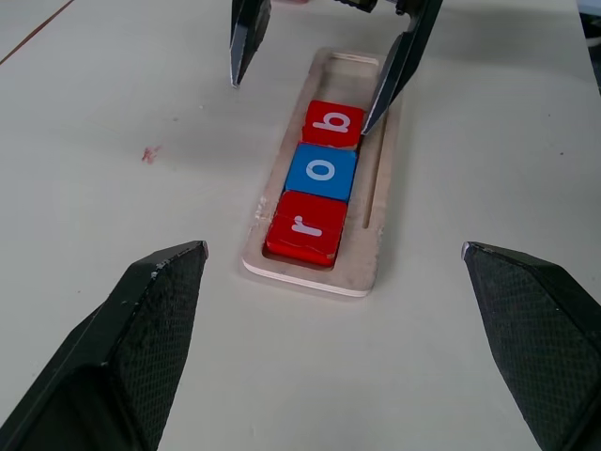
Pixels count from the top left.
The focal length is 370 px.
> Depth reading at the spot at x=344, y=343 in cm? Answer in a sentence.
Seen from the camera, the spot at x=344, y=343 lies at a depth of 14.9 cm.
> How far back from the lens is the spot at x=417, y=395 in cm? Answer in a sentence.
By my estimate, the spot at x=417, y=395 is 13.7 cm from the camera.
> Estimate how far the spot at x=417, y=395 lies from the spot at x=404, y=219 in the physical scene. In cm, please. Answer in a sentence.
The Euclidean distance from the spot at x=404, y=219 to the spot at x=417, y=395 measures 7.8 cm.
